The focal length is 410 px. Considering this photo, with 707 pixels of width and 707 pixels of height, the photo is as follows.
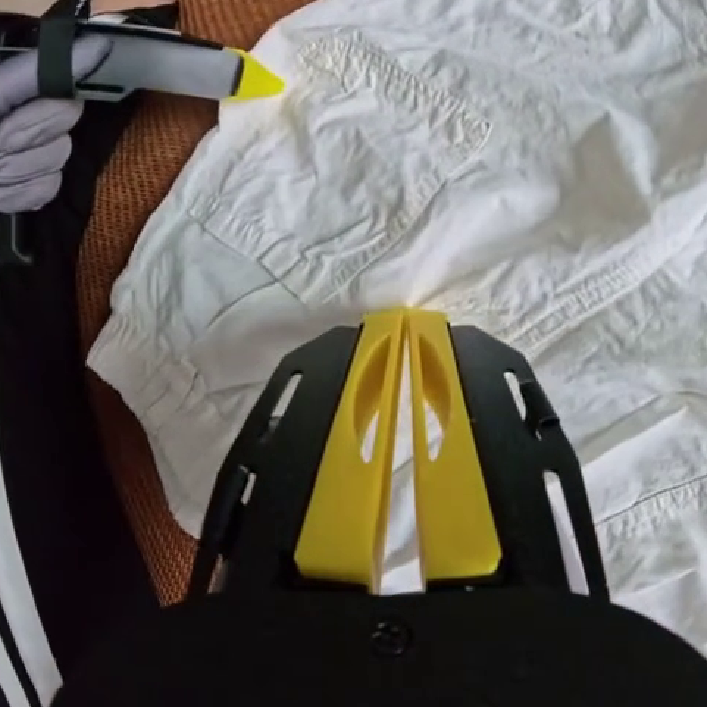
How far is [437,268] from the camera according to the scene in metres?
0.168

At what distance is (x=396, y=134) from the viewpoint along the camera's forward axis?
17.5cm

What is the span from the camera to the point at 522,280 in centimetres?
15.5

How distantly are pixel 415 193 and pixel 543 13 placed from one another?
0.423 ft

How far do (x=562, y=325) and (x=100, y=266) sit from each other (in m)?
0.292

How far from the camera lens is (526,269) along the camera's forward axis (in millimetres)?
154

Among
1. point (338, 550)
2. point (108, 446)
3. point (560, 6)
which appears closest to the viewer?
point (338, 550)

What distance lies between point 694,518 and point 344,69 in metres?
0.281

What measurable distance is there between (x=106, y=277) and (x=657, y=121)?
13.35 inches

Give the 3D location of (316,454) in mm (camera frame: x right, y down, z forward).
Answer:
(-7, 20, 80)

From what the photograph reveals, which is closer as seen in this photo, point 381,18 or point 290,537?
point 290,537

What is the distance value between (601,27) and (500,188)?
0.116 meters

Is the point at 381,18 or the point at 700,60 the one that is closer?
the point at 700,60

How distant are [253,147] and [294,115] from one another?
0.028m

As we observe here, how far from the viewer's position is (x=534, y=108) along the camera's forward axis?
0.155m

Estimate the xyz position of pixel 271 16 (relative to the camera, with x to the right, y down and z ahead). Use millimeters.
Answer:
(-68, -233, 231)

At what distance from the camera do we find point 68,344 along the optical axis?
0.247 meters

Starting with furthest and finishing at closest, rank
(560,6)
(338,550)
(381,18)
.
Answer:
(381,18), (560,6), (338,550)

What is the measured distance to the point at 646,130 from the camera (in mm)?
136

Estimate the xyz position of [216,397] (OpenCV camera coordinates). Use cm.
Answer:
(-7.0, 2.3, 20.8)

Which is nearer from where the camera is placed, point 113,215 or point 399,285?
point 399,285

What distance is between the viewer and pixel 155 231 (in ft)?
0.740

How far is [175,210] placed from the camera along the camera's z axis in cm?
22.0
